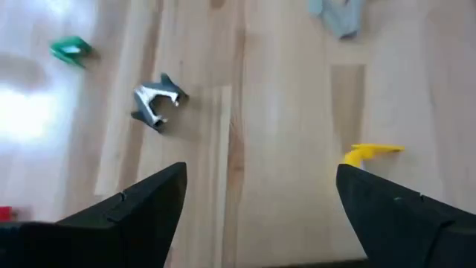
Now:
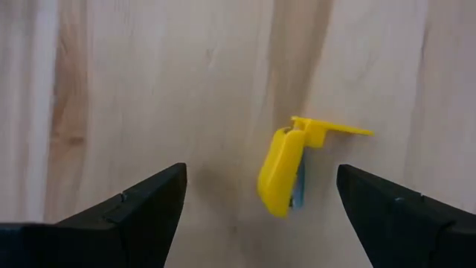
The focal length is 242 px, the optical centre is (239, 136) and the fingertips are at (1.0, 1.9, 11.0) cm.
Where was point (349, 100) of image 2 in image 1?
[386, 132]
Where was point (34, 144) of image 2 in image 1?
[220, 172]
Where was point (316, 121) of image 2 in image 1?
[365, 144]
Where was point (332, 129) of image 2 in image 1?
[377, 148]
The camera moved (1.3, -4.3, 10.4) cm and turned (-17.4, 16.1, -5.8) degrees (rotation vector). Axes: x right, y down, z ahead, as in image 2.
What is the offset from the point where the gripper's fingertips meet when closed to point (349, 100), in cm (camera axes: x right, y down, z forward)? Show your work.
In image 1: (386, 132)
Lens distortion: small
Without the rotation = (386, 132) rotated by (17.4, -16.1, 5.8) degrees = (312, 71)
Parallax in x = 312 − 349 = -37 px
Pixels from centre = 312 − 239 = 73 px
Depth = (focal length × move right − pixels from centre × move ahead) ÷ parallax = (242 × 1.3 − 73 × 10.4) ÷ (-37) = (314.6 − 759.2) ÷ (-37) = -444.6 ÷ (-37) = 12.0 cm
Right of the camera = (x − centre x) × depth ÷ focal length = (349 − 239) × 12.0 ÷ 242 = 5.5 cm
Down from the camera = (y − centre y) × depth ÷ focal length = (100 − 136) × 12.0 ÷ 242 = -1.8 cm
Offset = (right, down, depth) − fingertips = (5.5, -1.8, 12.0) − (1.0, 1.9, 11.0) = (4.5, -3.7, 1.0) cm
Would closing now pinch that exact spot? no
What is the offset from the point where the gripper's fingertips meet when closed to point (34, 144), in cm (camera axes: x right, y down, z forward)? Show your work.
In image 1: (220, 172)
Lens distortion: small
Without the rotation = (220, 172) rotated by (17.4, -16.1, 5.8) degrees = (148, 92)
Parallax in x = 148 − 34 = 114 px
Pixels from centre = 148 − 239 = -91 px
Depth = (focal length × move right − pixels from centre × move ahead) ÷ parallax = (242 × 1.3 − (-91) × 10.4) ÷ 114 = (314.6 − (-946.4)) ÷ 114 = 1261 ÷ 114 = 11.1 cm
Right of the camera ≈ -9.6 cm
Down from the camera ≈ 0.4 cm
Offset = (right, down, depth) − fingertips = (-9.6, 0.4, 11.1) − (1.0, 1.9, 11.0) = (-10.6, -1.5, 0.1) cm
Would closing now pinch that exact spot? no
